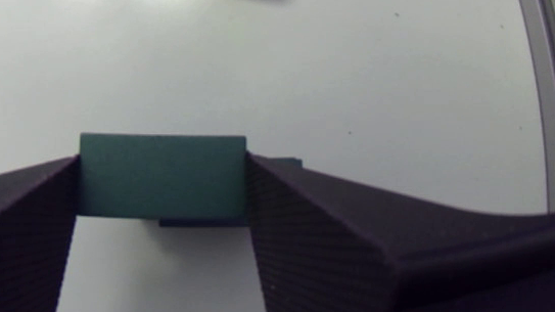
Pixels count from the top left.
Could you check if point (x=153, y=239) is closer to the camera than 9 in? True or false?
True
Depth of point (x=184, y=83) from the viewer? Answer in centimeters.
17.6 cm
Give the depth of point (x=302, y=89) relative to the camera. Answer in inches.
7.3 in
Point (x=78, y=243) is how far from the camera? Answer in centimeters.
15.8 cm
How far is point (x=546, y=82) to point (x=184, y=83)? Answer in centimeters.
18.0 cm
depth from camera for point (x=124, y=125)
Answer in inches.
6.6 in
